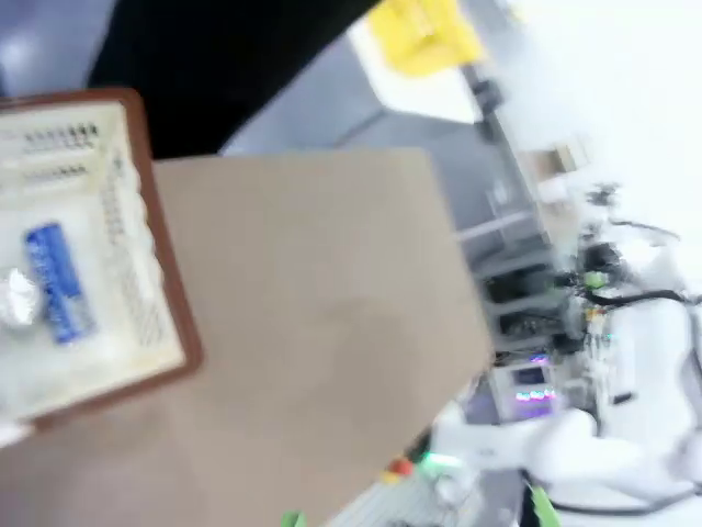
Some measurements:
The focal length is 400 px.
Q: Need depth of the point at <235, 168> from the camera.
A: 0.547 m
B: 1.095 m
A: A: 0.547 m
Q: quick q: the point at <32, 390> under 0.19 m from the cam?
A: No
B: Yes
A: A: No
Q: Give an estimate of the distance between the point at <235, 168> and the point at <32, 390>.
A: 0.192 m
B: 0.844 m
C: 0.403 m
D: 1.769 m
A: C: 0.403 m
